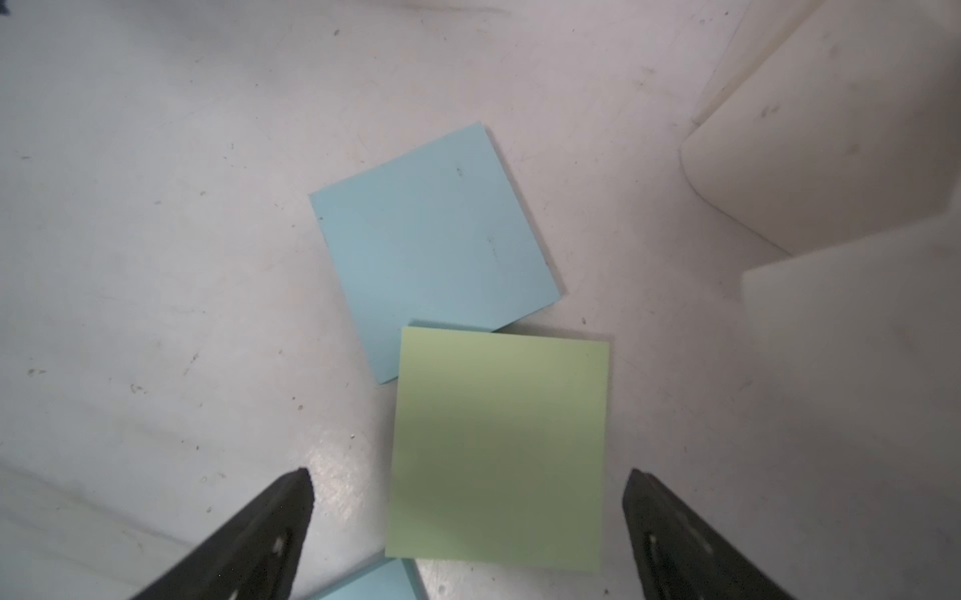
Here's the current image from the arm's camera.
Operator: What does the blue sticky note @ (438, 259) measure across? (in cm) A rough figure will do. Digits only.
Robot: 7
